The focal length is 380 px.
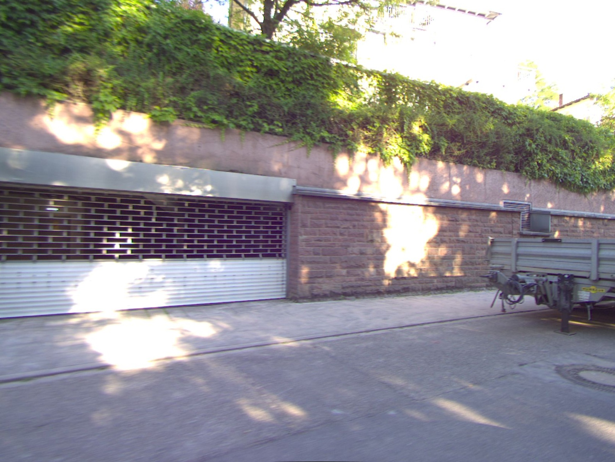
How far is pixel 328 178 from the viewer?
929 centimetres

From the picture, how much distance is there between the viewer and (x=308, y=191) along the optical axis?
829 centimetres

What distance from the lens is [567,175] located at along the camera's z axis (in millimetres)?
13493

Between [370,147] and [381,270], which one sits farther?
[370,147]

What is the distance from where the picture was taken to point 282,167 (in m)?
8.74

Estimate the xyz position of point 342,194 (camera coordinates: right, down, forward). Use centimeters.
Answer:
(80, -80, 867)

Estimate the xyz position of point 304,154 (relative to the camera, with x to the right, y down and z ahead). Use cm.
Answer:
(-6, -175, 902)

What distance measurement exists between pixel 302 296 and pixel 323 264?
2.72 feet

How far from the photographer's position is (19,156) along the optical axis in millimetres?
6129

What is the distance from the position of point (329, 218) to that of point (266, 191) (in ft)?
5.07

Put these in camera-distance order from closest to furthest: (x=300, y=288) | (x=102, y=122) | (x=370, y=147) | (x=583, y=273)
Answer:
(x=583, y=273), (x=102, y=122), (x=300, y=288), (x=370, y=147)

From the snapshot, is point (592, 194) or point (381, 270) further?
point (592, 194)

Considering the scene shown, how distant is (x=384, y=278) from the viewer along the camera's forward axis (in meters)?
9.30

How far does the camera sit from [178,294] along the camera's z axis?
24.7 feet

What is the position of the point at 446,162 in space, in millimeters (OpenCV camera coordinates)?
(4112, -1950, 11088)

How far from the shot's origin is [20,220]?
494 inches

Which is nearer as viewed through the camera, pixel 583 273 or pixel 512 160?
pixel 583 273

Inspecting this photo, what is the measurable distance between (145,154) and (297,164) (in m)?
3.26

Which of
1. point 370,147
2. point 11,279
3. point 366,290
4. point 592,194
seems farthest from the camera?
point 592,194

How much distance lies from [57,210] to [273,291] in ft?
29.0

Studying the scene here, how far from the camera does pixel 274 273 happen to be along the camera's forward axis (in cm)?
856

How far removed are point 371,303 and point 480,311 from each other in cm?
220

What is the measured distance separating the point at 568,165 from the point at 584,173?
0.97 meters
